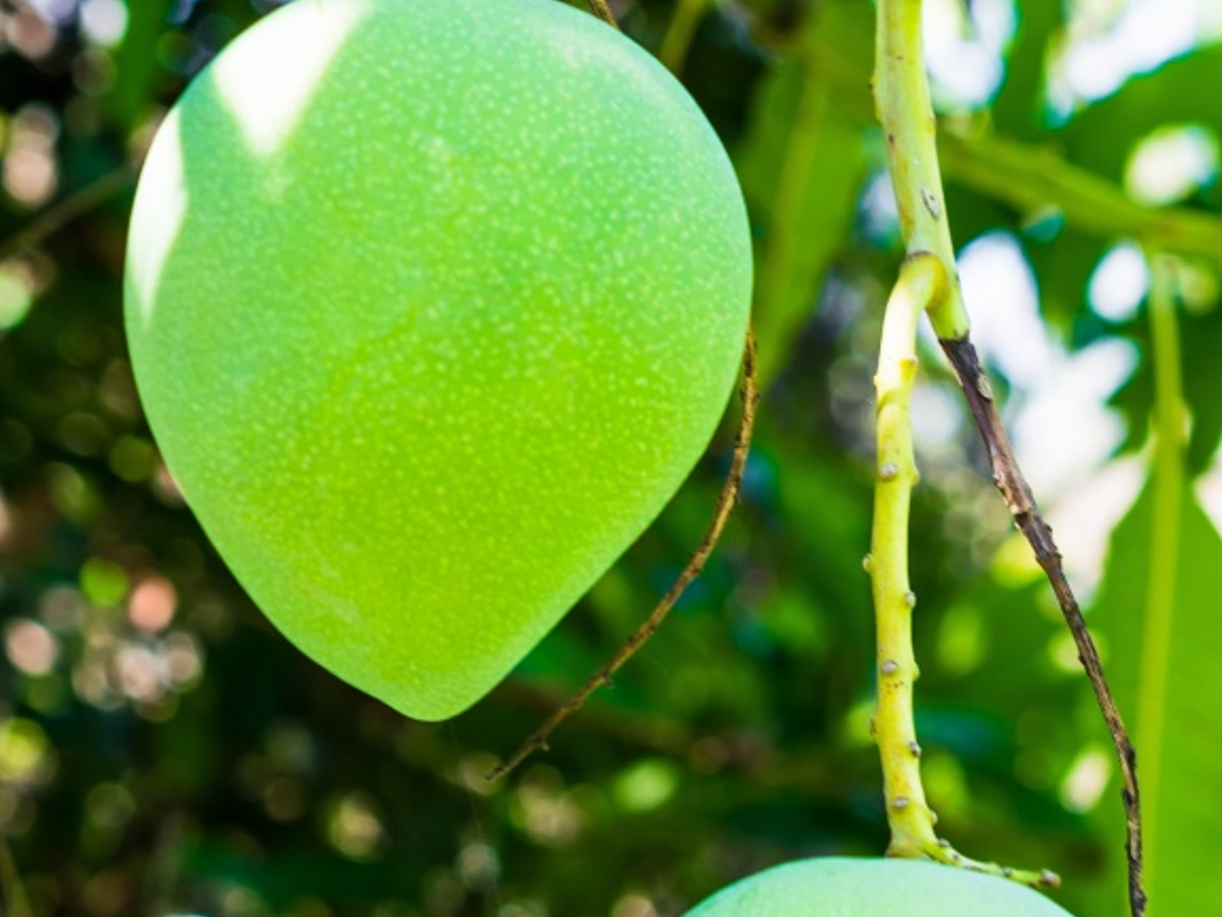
Operator: To grasp the mango tree branch at 898,589, what opening width is needed in inches?
Robot: 0.2 inches
Operator: Before I go further, how long is the mango tree branch at 898,589?
1. 3.2 inches
2. 4.9 inches
Robot: 1.
